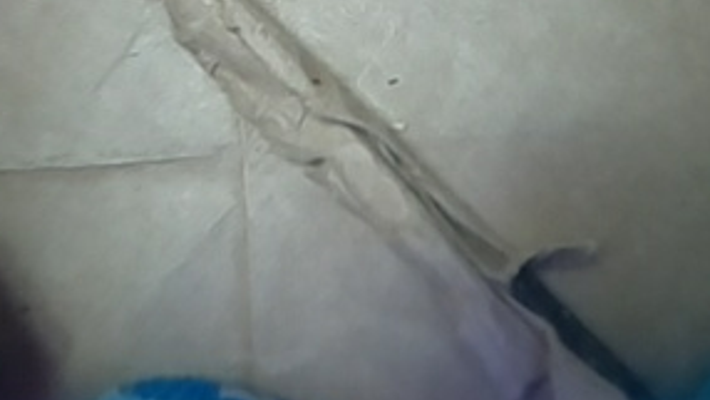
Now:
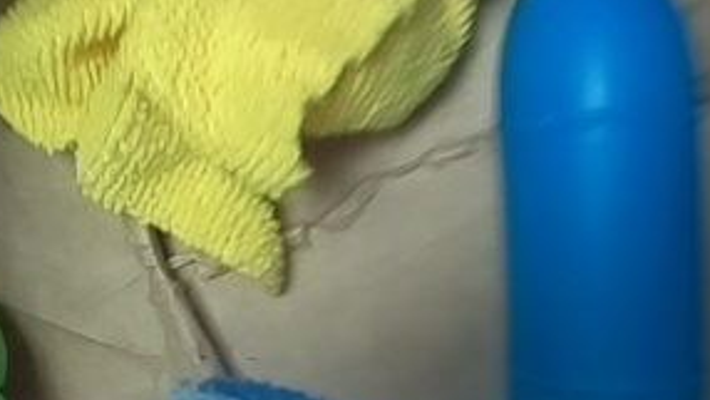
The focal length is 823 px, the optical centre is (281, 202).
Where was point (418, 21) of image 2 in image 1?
out of view
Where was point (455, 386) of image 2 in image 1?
out of view
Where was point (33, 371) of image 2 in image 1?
[23, 264]
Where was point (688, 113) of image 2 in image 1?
out of view
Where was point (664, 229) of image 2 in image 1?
out of view
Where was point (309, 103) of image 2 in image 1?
out of view
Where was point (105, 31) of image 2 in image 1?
out of view
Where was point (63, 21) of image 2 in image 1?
out of view
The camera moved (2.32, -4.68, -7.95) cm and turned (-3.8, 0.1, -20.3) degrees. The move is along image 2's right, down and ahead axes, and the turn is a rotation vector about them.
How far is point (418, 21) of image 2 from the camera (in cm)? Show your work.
Same point in image 1: out of view, so can't triangulate
Depth ~ 13.8 cm
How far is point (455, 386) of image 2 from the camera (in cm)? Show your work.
Same point in image 1: out of view, so can't triangulate
Depth ~ 16.6 cm
